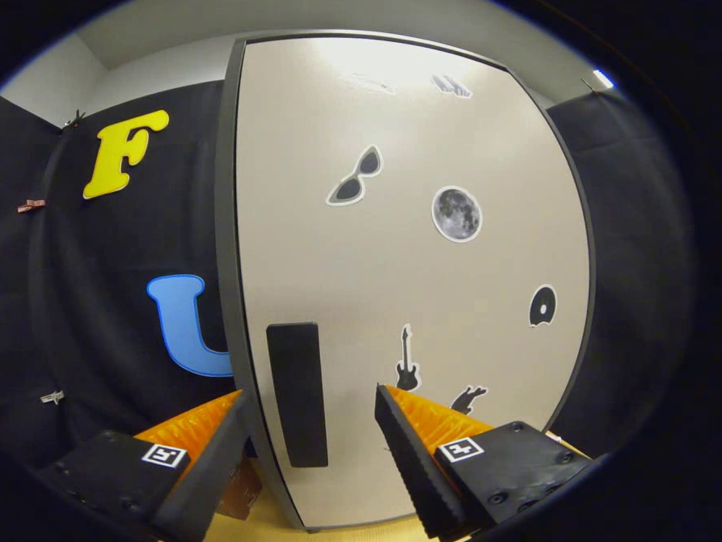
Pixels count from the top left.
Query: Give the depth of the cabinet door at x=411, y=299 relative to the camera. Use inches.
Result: 7.0
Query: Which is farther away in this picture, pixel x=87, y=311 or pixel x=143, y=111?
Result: pixel x=143, y=111
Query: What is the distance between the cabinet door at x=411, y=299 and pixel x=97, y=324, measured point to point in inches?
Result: 29.5
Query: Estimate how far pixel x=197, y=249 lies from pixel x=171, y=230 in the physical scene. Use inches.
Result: 3.6
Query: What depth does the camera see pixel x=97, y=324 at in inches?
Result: 16.2
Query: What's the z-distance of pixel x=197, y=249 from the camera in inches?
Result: 21.2
